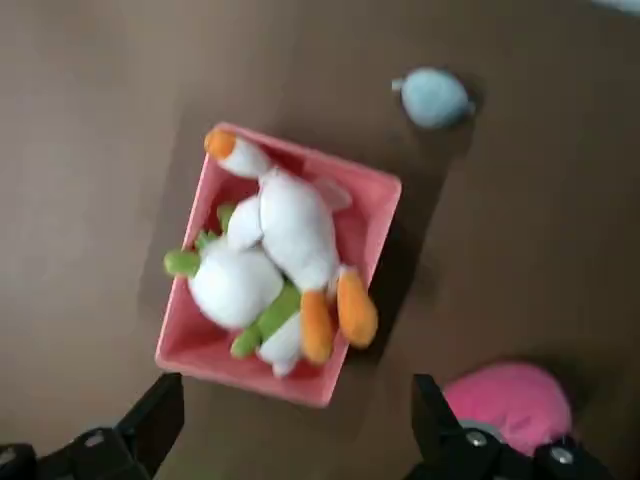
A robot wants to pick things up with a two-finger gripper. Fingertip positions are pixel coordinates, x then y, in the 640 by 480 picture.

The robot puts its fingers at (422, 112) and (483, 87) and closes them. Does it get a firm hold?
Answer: No

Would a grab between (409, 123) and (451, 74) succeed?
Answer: Yes

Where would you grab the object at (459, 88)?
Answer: [[425, 66], [436, 133]]

